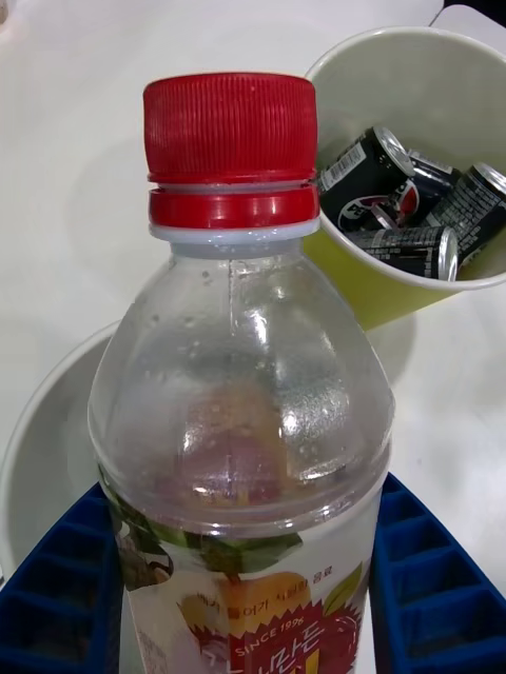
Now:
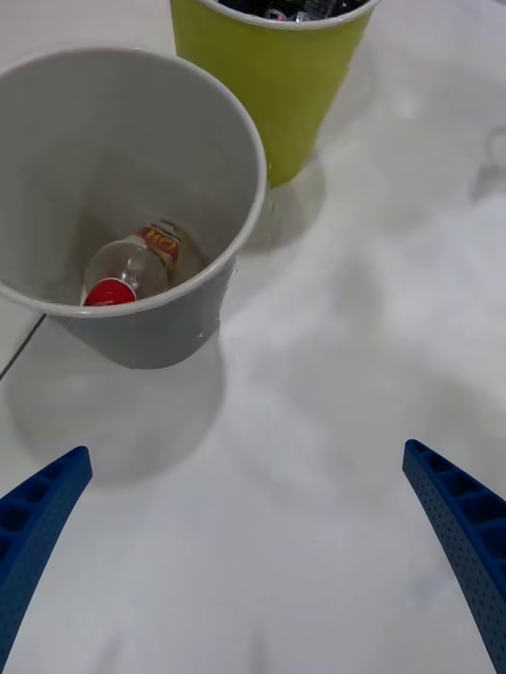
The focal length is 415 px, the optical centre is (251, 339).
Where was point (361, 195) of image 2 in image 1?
[450, 353]
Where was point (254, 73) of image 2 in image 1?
[375, 291]
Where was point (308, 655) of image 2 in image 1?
out of view
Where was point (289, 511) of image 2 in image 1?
out of view
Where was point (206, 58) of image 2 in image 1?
[320, 261]
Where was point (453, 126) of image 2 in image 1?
out of view
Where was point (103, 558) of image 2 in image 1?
out of view
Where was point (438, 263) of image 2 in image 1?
out of view
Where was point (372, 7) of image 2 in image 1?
out of view
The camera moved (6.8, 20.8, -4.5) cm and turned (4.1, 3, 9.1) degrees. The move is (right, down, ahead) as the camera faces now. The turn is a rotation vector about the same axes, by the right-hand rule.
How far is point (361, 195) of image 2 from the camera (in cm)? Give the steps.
Match in image 1: (450, 353)
Lens distortion: small
Without the rotation = (450, 353) rotated by (-4.1, -3, -9.1) degrees = (426, 353)
Shift in y = 353 - 195 = 158 px
Pixels from centre = 353 - 339 = 14 px
Depth = (focal length * move down - pixels from centre * move ahead) / shift = (415 * 20.8 - 14 * (-4.5)) / 158 = (8632 - (-63)) / 158 = 8695 / 158 = 55.0 cm
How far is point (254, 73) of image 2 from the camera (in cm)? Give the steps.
Match in image 1: (375, 291)
Lens distortion: small
Without the rotation = (375, 291) rotated by (-4.1, -3, -9.1) degrees = (344, 304)
Shift in y = 304 - 73 = 231 px
Pixels from centre = 304 - 339 = -35 px
Depth = (focal length * move down - pixels from centre * move ahead) / shift = (415 * 20.8 - (-35) * (-4.5)) / 231 = (8632 - 157.5) / 231 = 8474.5 / 231 = 36.7 cm
